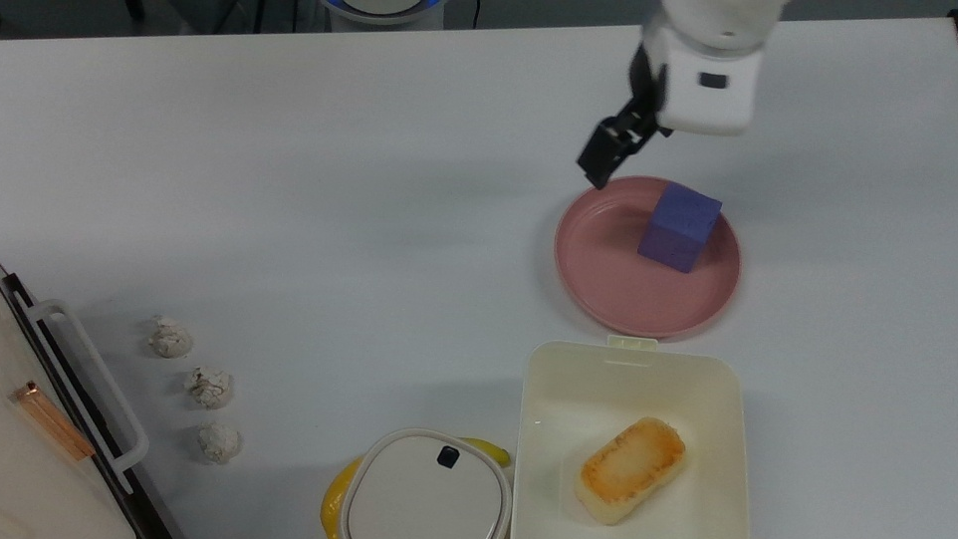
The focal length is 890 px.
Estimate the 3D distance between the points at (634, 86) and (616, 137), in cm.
4.3
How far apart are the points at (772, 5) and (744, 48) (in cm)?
4.2
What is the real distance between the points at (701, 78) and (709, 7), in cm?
5.0
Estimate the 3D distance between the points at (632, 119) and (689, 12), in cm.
13.3
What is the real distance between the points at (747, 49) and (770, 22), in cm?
2.3
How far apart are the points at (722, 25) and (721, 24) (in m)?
0.001
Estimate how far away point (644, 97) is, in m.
0.714
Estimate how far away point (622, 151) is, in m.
0.773
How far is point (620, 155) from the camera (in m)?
0.775
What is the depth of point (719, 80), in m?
0.635
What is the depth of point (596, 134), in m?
0.742
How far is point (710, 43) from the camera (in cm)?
62.5
